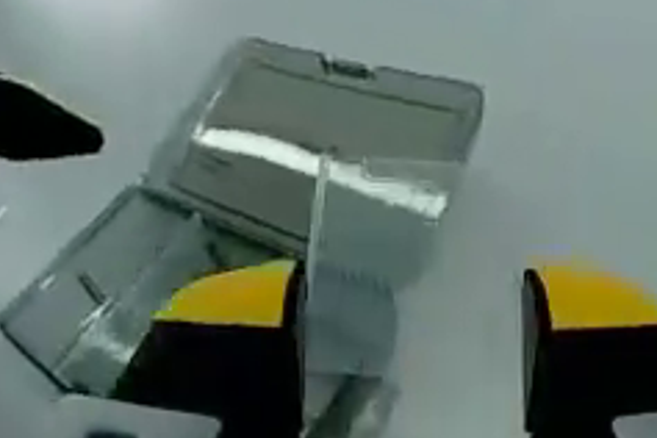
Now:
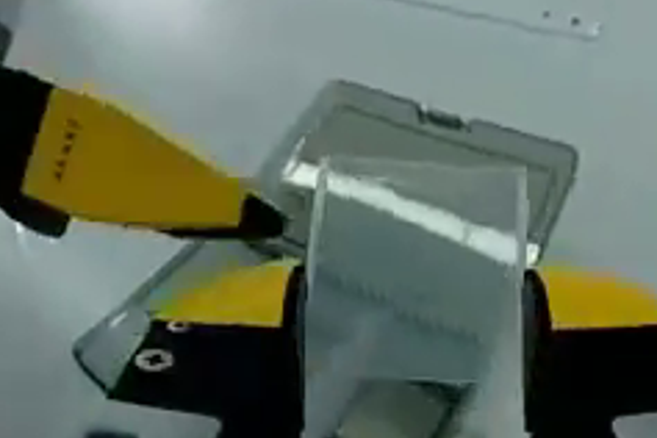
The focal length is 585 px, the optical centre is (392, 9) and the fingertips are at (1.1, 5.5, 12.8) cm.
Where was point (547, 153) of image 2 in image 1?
[451, 94]
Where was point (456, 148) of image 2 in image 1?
[360, 96]
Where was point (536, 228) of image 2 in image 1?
[447, 173]
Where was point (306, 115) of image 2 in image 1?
[215, 74]
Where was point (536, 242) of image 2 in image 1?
[447, 188]
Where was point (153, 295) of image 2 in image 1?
[70, 262]
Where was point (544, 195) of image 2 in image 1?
[452, 137]
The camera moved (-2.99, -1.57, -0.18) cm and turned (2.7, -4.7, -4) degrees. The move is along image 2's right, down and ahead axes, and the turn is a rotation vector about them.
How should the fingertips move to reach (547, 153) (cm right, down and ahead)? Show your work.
In image 1: (451, 94)
Lens distortion: too large to triangulate
Depth by eye ≈ 30.6 cm
Right of the camera ≈ 8.5 cm
Down from the camera ≈ 7.9 cm
From the fingertips = (right, down, depth) − fingertips = (8.5, 7.9, 30.6) − (1.1, 5.5, 12.8) = (7.4, 2.4, 17.8) cm
Would the fingertips close on that exact spot? no
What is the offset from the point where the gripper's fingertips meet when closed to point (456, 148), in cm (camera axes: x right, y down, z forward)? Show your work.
In image 1: (360, 96)
Lens distortion: small
Without the rotation = (360, 96) rotated by (-2.7, 4.7, 4) degrees = (401, 123)
Parallax in x = 401 − 456 = -55 px
Pixels from centre = 401 − 392 = 9 px
Depth = (focal length × move right − pixels from centre × move ahead) ÷ parallax = (585 × (-2.99) − 9 × (-0.18)) ÷ (-55) = (-1749.15 − (-1.62)) ÷ (-55) = -1747.53 ÷ (-55) = 31.8 cm
Right of the camera ≈ 3.5 cm
Down from the camera ≈ 7.8 cm
From the fingertips = (right, down, depth) − fingertips = (3.5, 7.8, 31.8) − (1.1, 5.5, 12.8) = (2.4, 2.3, 19.0) cm
Would the fingertips close on that exact spot? no
